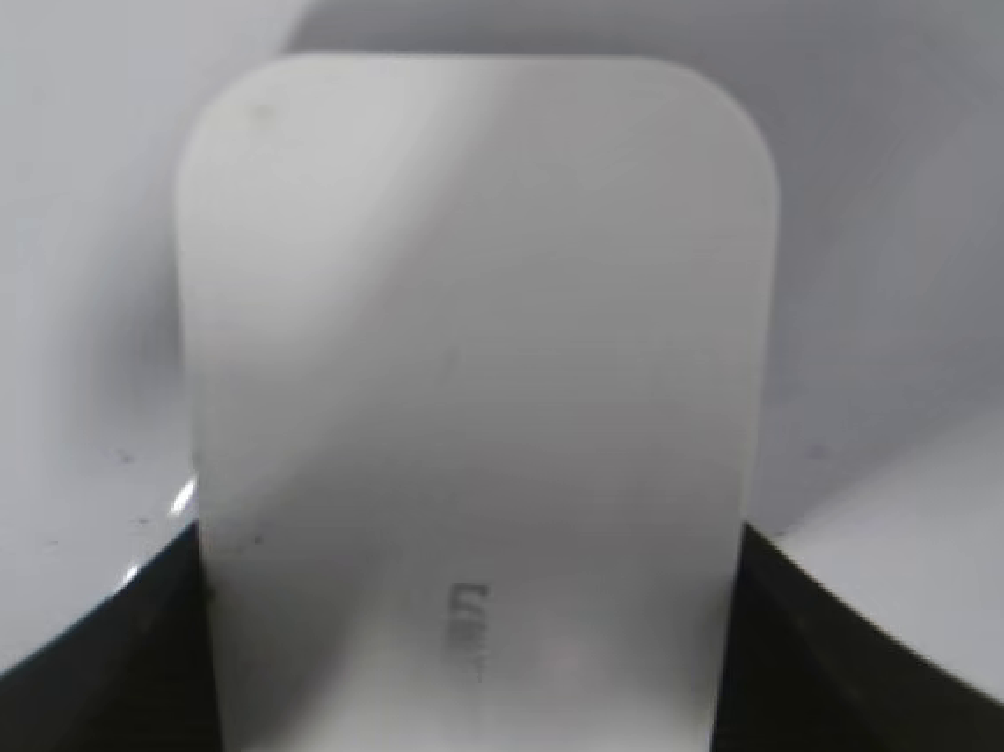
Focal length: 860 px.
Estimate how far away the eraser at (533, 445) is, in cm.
9.5
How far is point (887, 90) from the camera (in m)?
0.113
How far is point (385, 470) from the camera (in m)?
0.098
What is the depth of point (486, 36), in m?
0.115
